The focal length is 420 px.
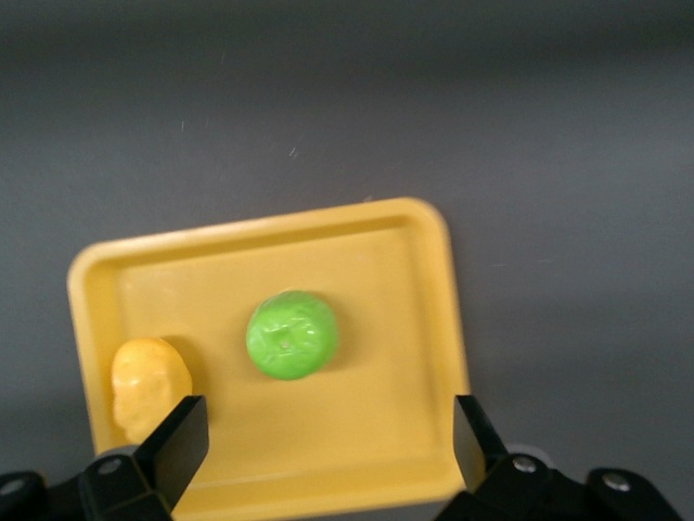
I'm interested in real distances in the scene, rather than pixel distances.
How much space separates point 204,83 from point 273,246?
160 mm

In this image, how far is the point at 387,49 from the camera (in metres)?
0.37

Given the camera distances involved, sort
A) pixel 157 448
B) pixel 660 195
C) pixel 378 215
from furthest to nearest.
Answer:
pixel 660 195 → pixel 378 215 → pixel 157 448

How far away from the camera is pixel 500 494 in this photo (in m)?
0.09

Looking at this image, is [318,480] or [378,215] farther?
[318,480]

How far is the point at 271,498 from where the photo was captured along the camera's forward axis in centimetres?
36.5

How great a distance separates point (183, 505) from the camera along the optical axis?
36.9 cm

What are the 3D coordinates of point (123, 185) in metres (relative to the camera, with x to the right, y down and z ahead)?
(-0.207, -0.070, 0.380)

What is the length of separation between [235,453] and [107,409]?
0.12m

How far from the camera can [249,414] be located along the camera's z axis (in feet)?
1.26

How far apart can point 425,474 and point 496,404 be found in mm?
90

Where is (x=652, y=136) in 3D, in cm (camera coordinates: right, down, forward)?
(27.3, -11.4, 37.5)

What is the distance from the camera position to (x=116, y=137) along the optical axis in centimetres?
37.8

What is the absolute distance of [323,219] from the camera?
1.158 feet

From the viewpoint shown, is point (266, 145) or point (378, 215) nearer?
point (378, 215)

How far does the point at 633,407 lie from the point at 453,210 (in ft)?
0.81

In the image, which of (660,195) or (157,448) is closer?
(157,448)

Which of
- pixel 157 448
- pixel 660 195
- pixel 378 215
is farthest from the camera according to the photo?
pixel 660 195

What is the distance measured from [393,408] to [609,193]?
0.910ft

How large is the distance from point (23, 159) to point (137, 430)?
266 millimetres

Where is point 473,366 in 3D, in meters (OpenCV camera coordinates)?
(0.113, 0.095, 0.384)

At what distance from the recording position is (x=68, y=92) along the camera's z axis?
37.7 cm

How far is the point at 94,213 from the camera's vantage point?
38.1cm
